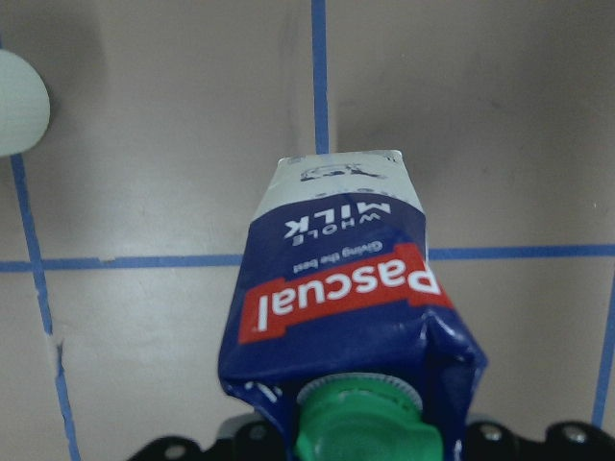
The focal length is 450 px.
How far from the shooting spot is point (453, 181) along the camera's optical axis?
0.35m

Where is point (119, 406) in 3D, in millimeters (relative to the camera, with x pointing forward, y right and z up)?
(413, -176, -163)

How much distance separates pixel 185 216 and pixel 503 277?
26.3 cm

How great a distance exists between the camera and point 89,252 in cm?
37.4

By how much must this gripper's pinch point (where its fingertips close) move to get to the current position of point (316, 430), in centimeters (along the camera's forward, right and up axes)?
(-5.0, -1.0, 0.8)

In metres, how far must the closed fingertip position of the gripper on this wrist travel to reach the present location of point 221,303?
0.24

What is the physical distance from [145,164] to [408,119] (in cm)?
20.7

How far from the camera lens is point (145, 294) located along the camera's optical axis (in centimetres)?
38.2

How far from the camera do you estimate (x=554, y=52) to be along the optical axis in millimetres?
320

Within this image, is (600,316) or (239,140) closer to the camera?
(239,140)

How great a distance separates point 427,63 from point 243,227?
187mm

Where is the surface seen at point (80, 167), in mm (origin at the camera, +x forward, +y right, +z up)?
(355, -183, 50)

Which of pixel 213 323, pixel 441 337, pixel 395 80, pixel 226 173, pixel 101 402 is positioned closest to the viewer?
pixel 441 337

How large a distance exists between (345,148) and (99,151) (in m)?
0.19

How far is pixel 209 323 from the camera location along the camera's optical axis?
387mm

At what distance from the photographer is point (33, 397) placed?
41.4 cm

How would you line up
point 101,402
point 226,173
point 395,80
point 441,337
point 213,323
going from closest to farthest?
point 441,337 < point 395,80 < point 226,173 < point 213,323 < point 101,402

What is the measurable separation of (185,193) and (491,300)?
265 mm

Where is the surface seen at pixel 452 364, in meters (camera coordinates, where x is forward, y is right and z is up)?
(0.112, 0.036, -0.034)

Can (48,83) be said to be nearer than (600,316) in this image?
Yes

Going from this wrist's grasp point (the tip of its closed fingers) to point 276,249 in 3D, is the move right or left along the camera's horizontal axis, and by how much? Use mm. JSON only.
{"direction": "left", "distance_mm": 23}

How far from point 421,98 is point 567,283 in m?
0.19

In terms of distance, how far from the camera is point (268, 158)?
0.35 meters

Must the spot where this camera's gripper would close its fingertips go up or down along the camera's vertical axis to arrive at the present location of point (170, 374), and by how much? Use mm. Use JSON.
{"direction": "down", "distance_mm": 71}

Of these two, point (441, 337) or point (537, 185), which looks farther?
point (537, 185)

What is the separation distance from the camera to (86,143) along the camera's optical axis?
350 mm

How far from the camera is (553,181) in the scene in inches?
13.54
